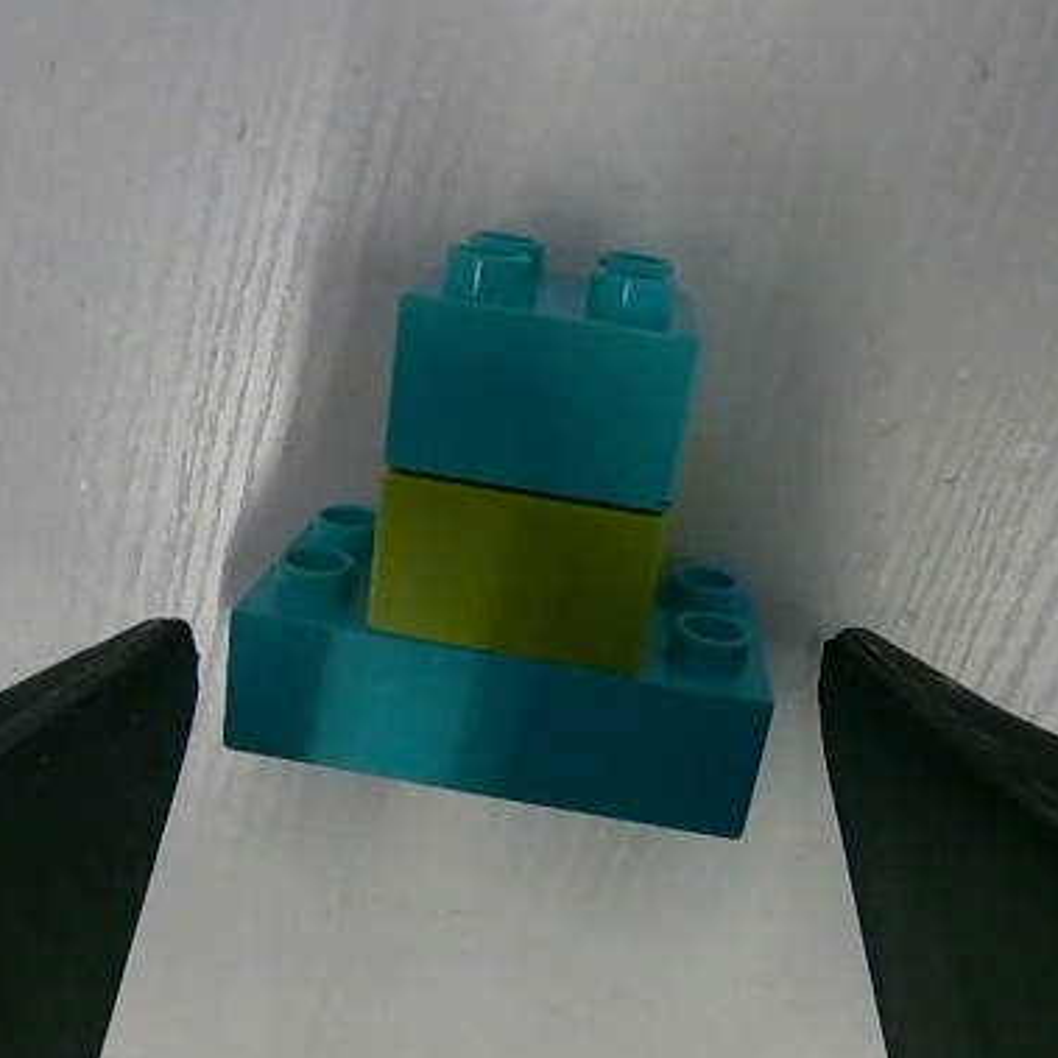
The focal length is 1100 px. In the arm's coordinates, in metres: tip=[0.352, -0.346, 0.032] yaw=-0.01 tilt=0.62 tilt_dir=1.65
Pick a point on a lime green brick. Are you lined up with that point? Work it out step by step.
Lime green brick: at (498, 570)
Going straight down, the gripper lands at: (499, 648)
Offset right in the picture ≈ 0.003 m
Offset up in the picture ≈ 0.019 m
Picture right, in the arm's axes = (cos(yaw), sin(yaw)) = (cos(-0.01), sin(-0.01)) = (1.000, -0.010)
Picture up, in the arm's axes = (-sin(yaw), cos(yaw)) = (0.010, 1.000)
Move = offset right × picture right + offset up × picture up = 0.003 × (1.000, -0.010) + 0.019 × (0.010, 1.000) = (0.003, 0.019) m
Goal = tip + move = (0.352, -0.346) + (0.003, 0.019) = (0.355, -0.327) m
Length of the move = √(0.003² + 0.019²) = 0.019 m
Lined up (within 0.02 m)? 0.019 < 0.02, so yes
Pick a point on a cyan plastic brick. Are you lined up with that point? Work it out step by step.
Cyan plastic brick: at (657, 746)
Going straight down, the gripper lands at: (499, 648)
Offset right in the picture ≈ 0.021 m
Offset up in the picture ≈ -0.003 m
Picture right, in the arm's axes = (cos(yaw), sin(yaw)) = (cos(-0.01), sin(-0.01)) = (1.000, -0.010)
Picture up, in the arm's axes = (-sin(yaw), cos(yaw)) = (0.010, 1.000)
Move = offset right × picture right + offset up × picture up = 0.021 × (1.000, -0.010) + (-0.003) × (0.010, 1.000) = (0.021, -0.003) m
Goal = tip + move = (0.352, -0.346) + (0.021, -0.003) = (0.373, -0.349) m
Length of the move = √(0.021² + (-0.003)²) = 0.021 m
Lined up (within 0.02 m)? 0.021 ≥ 0.02, so no
